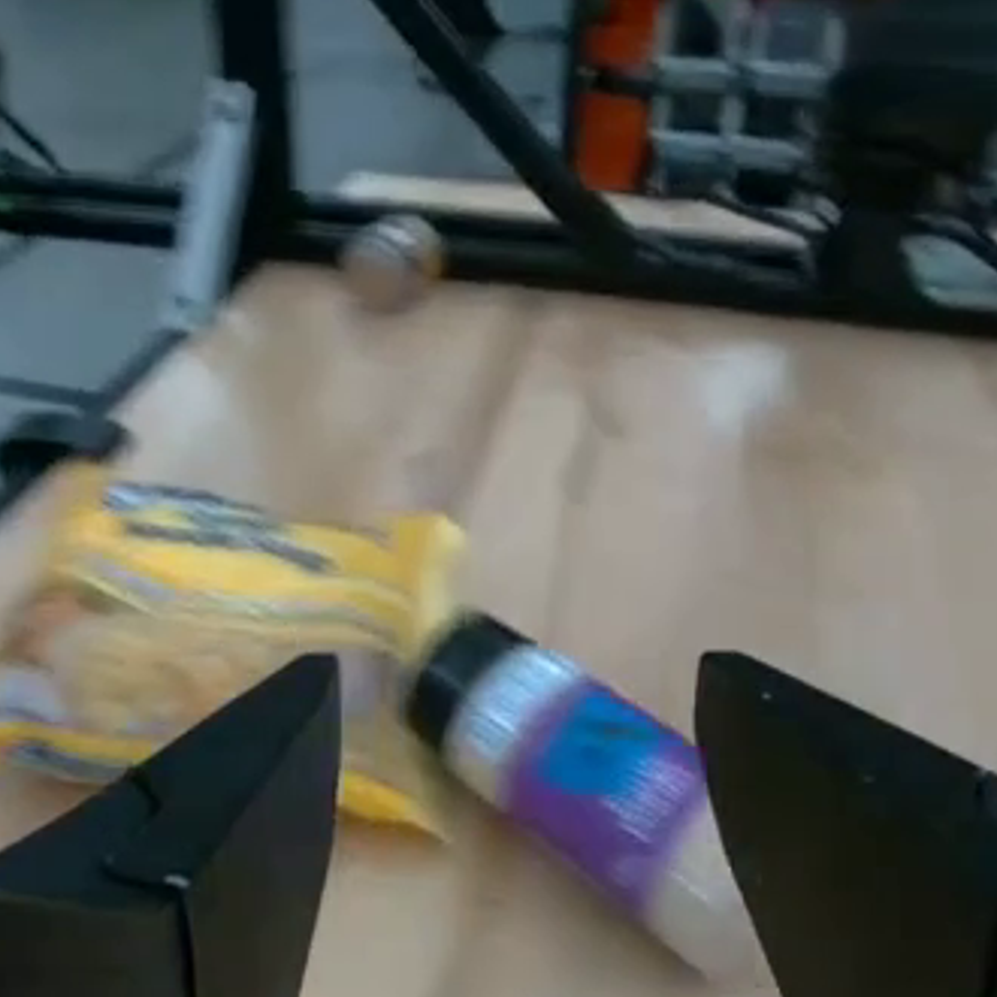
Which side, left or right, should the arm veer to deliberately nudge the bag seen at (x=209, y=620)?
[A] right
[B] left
B
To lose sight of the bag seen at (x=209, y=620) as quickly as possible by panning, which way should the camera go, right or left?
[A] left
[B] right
B
